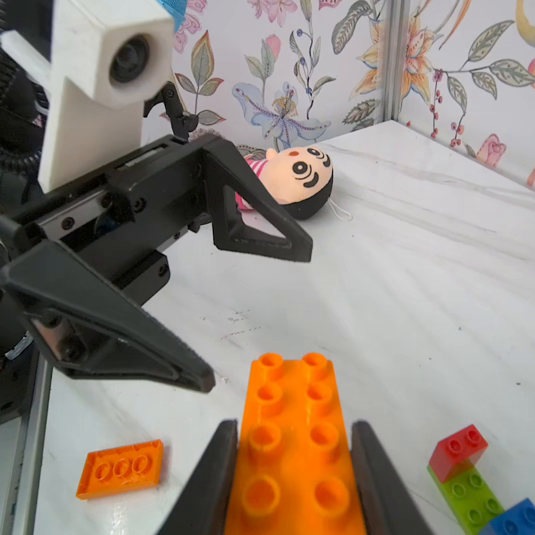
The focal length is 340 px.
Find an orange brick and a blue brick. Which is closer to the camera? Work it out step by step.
Orange brick: at (121, 470), depth: about 28.6 cm
Blue brick: at (519, 524), depth: about 20.3 cm
Compare the depths: 20.3 < 28.6
Closer to the camera: blue brick
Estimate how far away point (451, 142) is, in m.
0.696
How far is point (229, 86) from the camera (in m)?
0.664
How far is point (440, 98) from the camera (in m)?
0.692
